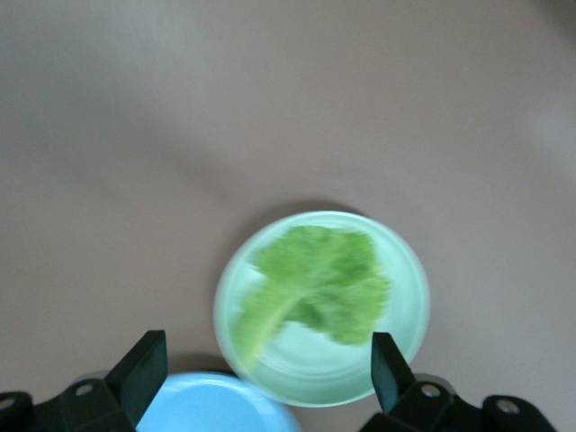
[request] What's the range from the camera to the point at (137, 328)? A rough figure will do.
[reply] 347mm
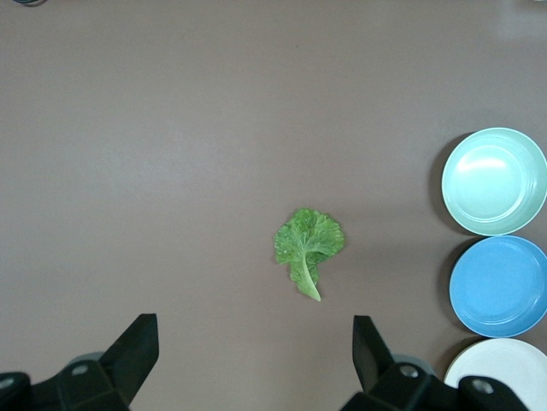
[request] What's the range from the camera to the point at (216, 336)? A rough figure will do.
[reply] 652mm
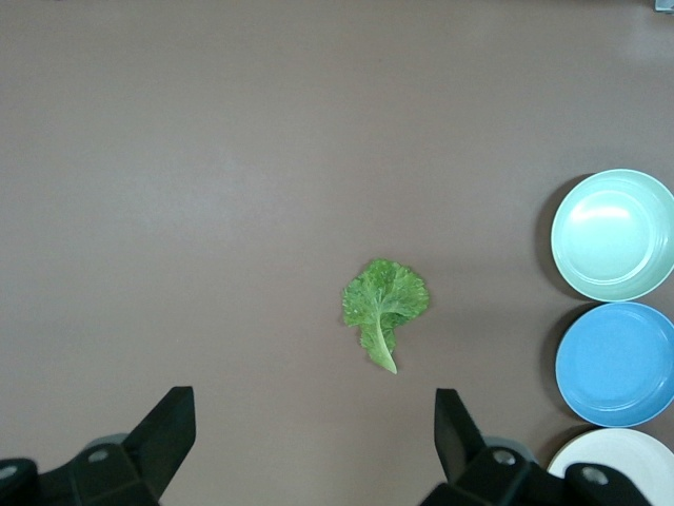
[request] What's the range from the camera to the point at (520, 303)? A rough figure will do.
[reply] 639mm
